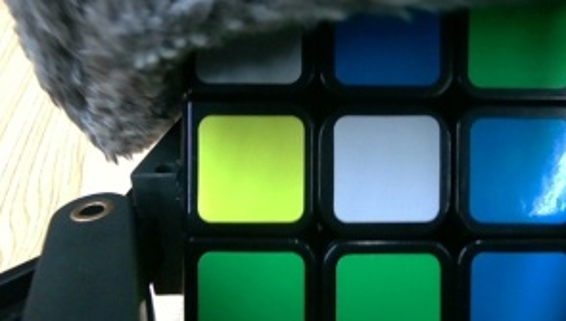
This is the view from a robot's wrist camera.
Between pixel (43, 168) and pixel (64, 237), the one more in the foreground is pixel (64, 237).
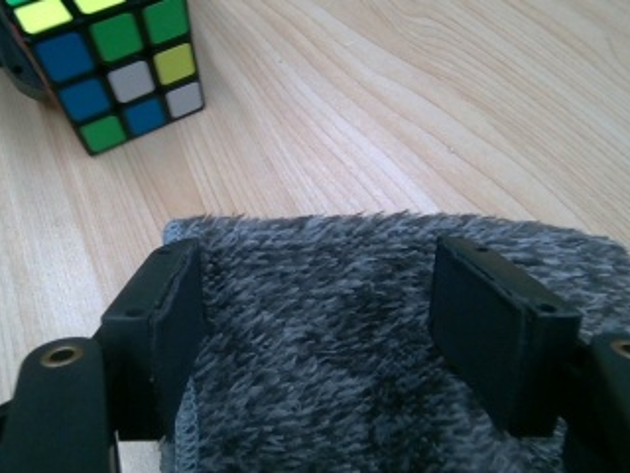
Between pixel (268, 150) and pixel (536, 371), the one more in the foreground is pixel (536, 371).
